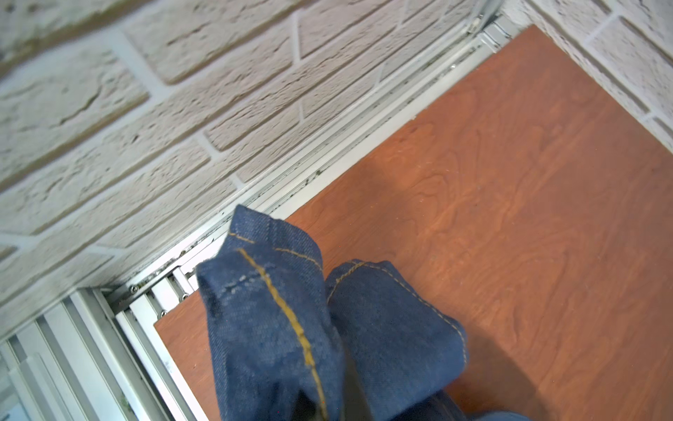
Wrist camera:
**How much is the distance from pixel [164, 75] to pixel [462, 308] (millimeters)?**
362 millimeters

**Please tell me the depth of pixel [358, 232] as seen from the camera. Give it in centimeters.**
30.6 centimeters

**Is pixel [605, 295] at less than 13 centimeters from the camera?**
no

